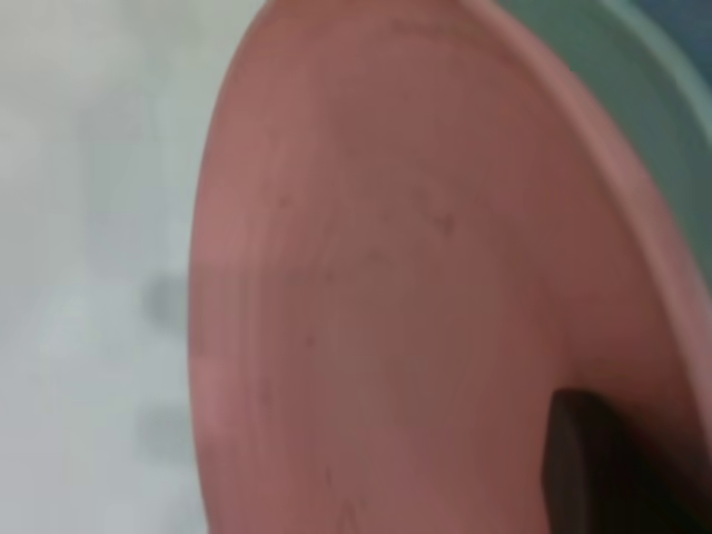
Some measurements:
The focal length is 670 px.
| estimated depth of the surface at [96, 125] | 34.0 cm. |
| camera range to the surface at [152, 500] | 33.8 cm. |
| depth at the surface at [26, 464] | 32.2 cm. |
| the surface at [132, 275] observed depth | 34.0 cm. |
| the surface at [106, 26] to the surface at [96, 125] straight line | 5.1 cm. |
| real distance the surface at [107, 108] to the surface at [152, 500] | 19.7 cm. |
| Euclidean the surface at [26, 464]–the surface at [132, 275] | 10.1 cm. |
| the surface at [39, 146] camera range | 33.2 cm. |
